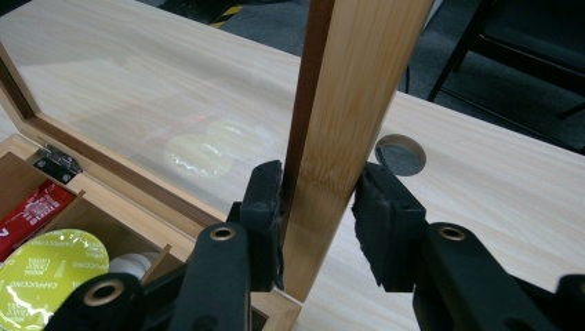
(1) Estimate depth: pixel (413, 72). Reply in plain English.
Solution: Pixel (413, 72) has a depth from the camera of 51.0 in.
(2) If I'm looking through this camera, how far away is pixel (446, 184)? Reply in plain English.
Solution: Seen from the camera, pixel (446, 184) lies at a depth of 10.9 in.
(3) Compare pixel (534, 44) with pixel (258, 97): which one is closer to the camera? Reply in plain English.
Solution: Of pixel (534, 44) and pixel (258, 97), the camera is closer to pixel (258, 97).
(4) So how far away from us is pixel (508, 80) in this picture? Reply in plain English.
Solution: Along the camera's viewing axis, pixel (508, 80) is 50.0 in out.
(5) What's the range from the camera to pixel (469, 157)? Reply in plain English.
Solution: Relative to the camera, pixel (469, 157) sits at a depth of 11.6 in.
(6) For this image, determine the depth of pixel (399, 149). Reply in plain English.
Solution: The picture puts pixel (399, 149) at a depth of 12.1 in.
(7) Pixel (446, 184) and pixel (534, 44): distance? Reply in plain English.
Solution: Pixel (446, 184) and pixel (534, 44) sit about 28.5 in from each other.
